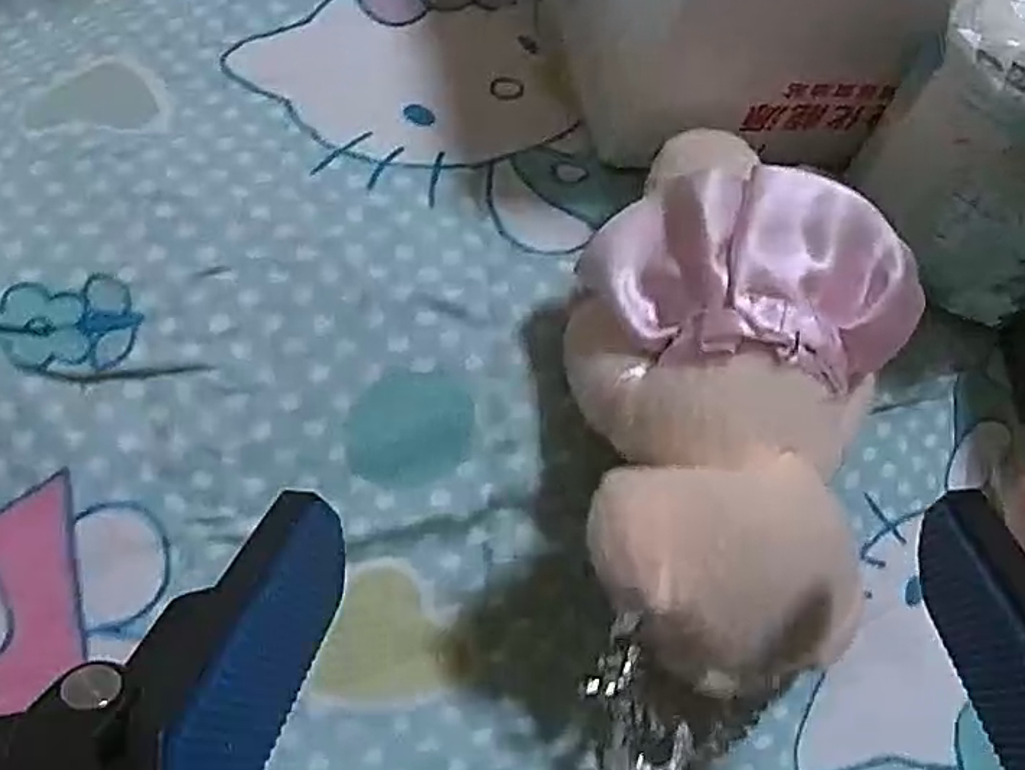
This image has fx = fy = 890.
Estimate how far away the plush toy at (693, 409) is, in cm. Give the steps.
True size ≈ 4.9 cm
Endpoints: (570, 383), (849, 442)
Size in the image = √((849 - 570)² + (442 - 383)²) = 285 px
Distance = focal length × true size / size in the image = 890 × 4.9 / 285 = 15.3 cm
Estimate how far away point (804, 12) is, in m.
0.163
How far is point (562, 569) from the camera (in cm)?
14.9
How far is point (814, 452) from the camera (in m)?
0.143
